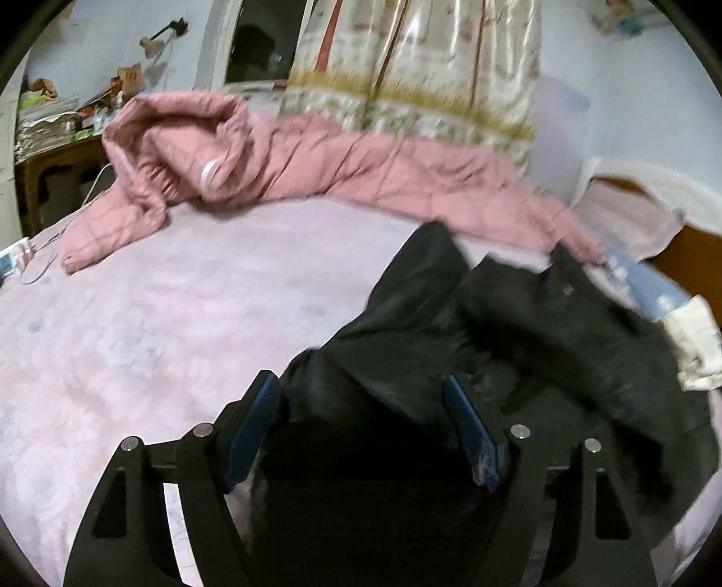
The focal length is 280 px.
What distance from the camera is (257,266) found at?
316mm

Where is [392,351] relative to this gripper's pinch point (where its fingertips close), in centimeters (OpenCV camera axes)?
(2.0, -0.5, 3.1)

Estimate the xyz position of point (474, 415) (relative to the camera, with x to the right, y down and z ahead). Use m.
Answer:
(0.037, 0.037, 0.079)

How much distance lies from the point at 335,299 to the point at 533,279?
31.1 cm

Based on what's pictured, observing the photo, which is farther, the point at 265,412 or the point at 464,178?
the point at 464,178

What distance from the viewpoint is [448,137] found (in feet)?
3.318

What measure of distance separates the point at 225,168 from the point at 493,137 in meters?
1.205

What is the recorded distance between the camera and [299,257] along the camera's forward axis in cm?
35.2

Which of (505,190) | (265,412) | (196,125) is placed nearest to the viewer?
(265,412)

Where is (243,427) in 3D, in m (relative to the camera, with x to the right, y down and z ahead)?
(-0.037, 0.040, 0.075)

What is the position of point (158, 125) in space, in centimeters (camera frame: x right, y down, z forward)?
(-36.3, -31.7, 32.3)

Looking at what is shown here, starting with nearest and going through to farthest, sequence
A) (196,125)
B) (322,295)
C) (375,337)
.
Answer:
(375,337) → (322,295) → (196,125)

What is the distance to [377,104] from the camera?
989 millimetres

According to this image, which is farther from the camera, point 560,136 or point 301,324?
point 560,136

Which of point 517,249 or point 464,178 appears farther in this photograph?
point 464,178

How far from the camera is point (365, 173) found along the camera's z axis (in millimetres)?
609

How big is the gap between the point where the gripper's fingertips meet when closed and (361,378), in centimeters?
0.9

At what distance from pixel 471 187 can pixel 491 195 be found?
2.59 inches

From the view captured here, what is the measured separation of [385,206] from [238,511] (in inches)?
22.71

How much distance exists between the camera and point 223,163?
35.8 cm

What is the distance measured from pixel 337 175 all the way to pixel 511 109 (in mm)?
1031

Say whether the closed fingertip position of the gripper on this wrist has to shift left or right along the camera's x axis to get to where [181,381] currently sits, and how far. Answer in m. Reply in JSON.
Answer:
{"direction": "left", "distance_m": 0.131}

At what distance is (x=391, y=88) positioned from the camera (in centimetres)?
93.6

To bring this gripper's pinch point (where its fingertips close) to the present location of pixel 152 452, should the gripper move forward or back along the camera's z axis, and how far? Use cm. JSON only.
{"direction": "back", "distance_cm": 7.1}

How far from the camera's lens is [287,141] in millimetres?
553

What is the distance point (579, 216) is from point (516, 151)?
1.500 ft

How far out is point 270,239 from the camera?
0.389m
